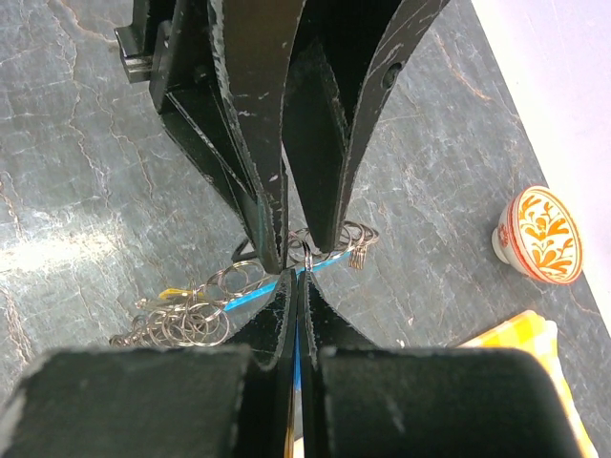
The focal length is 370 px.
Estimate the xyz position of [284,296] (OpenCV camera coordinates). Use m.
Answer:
(-0.006, 0.021, 0.117)

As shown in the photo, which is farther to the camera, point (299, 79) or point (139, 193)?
point (139, 193)

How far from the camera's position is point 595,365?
47.8cm

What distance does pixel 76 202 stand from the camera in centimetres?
27.0

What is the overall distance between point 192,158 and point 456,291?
1.144ft

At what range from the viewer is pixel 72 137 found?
28.0 centimetres

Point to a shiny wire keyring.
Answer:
(227, 279)

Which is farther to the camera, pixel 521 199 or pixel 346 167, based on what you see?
pixel 521 199

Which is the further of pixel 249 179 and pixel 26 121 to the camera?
pixel 26 121

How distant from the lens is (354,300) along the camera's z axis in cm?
34.8

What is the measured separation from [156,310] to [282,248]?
16.7cm

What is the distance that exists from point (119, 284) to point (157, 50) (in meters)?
0.199

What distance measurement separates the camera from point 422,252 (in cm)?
40.1

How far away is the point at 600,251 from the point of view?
1.727 ft

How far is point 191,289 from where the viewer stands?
0.942 feet

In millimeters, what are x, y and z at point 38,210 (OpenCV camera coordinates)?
(-185, -14, 258)

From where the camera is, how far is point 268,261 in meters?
0.148

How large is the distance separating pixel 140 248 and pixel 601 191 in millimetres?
588
